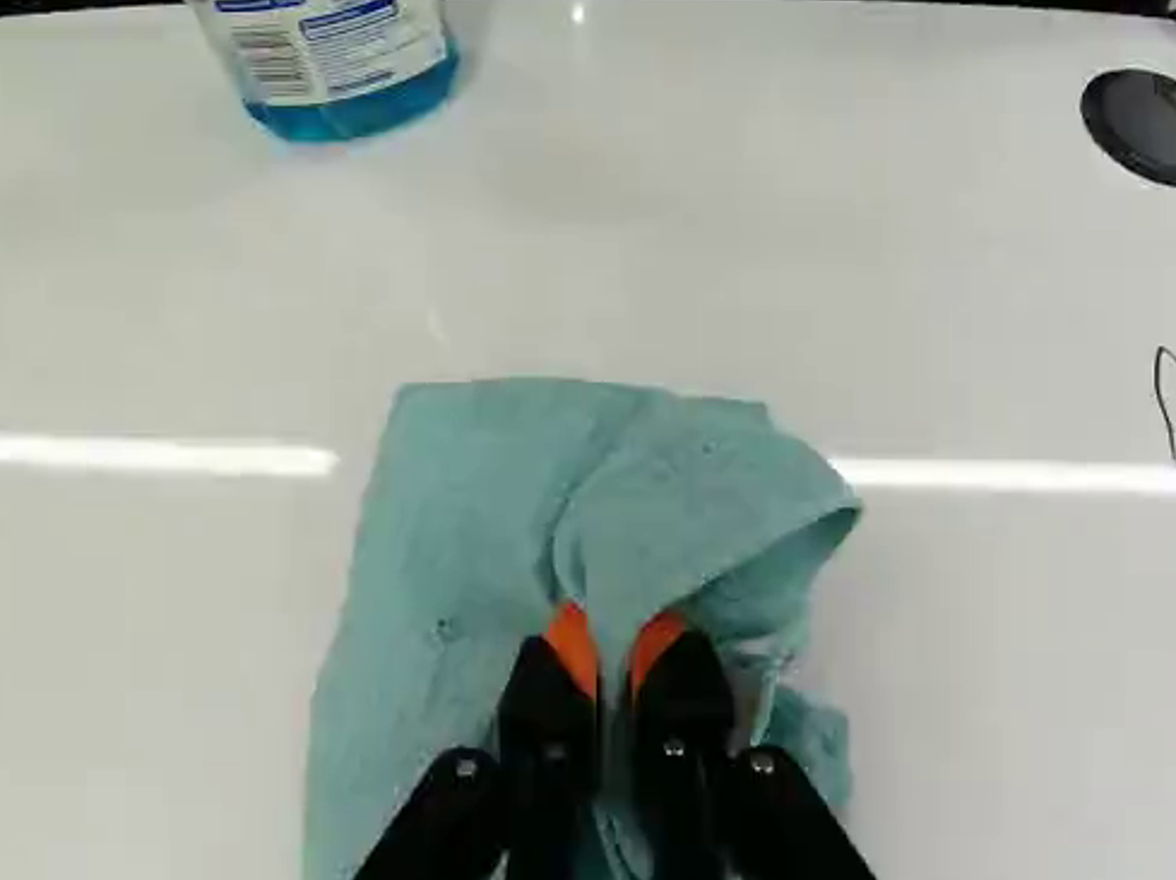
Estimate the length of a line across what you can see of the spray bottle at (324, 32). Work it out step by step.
Actual span ≈ 10.5 cm
Endpoints: (208, 32), (448, 32)
Apparent span = 448 - 208 = 240 px
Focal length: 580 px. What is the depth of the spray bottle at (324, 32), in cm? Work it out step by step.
Depth = focal length × actual span / apparent span = 580 × 10.5 / 240 = 25.4 cm
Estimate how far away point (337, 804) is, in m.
0.167
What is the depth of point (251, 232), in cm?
27.8
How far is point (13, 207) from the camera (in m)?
0.281
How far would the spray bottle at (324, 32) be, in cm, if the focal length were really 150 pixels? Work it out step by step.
Depth = focal length × actual span / apparent span = 150 × 10.5 / 240 = 6.6 cm
